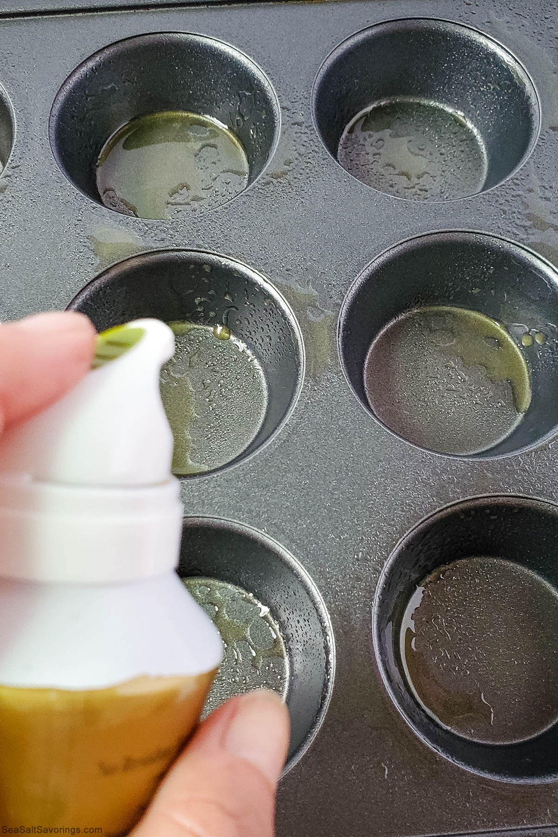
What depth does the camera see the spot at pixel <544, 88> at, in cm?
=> 31.7 centimetres.
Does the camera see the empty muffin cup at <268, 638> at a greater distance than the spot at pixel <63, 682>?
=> Yep.
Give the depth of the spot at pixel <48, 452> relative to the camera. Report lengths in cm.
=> 17.6 centimetres.
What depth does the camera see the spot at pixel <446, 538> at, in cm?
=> 27.8 centimetres.
